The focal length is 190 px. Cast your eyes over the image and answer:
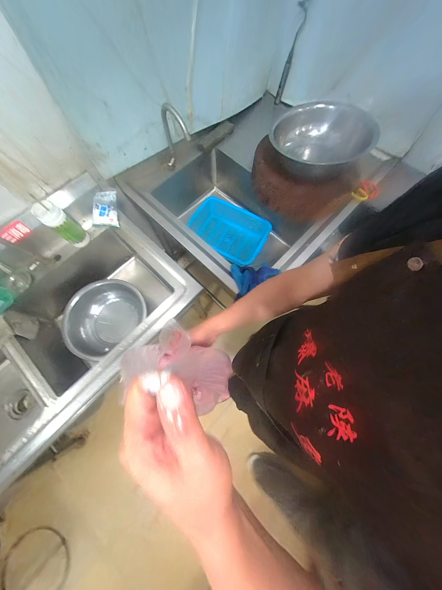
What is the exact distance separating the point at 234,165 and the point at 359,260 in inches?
38.04

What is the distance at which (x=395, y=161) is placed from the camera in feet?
2.850

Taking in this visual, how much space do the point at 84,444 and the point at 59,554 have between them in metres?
0.573

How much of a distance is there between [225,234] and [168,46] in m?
0.677

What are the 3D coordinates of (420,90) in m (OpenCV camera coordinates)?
(0.759, -0.776, 0.712)

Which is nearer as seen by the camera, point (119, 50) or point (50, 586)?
point (119, 50)

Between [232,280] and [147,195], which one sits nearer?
[232,280]

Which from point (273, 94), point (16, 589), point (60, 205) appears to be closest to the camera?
point (60, 205)

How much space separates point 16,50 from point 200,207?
73.1 centimetres

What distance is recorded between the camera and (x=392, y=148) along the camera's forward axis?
32.20 inches

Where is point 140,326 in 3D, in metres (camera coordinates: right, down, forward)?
(-0.284, 0.111, 0.657)

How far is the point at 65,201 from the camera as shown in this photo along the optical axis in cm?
69.6

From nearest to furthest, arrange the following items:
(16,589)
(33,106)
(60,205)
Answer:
(33,106) < (60,205) < (16,589)

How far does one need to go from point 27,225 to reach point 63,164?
240 millimetres

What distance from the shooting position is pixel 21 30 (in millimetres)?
414

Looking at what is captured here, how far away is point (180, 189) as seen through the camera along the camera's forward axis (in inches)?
42.41

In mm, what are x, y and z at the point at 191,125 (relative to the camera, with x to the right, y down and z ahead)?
(-150, -863, 949)

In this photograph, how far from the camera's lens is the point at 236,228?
1.037 m

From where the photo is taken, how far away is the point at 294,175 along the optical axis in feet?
2.267

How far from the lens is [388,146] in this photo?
2.634ft

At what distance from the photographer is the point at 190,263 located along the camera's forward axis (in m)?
1.310

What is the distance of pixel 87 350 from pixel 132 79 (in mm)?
1007

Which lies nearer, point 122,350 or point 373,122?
point 122,350
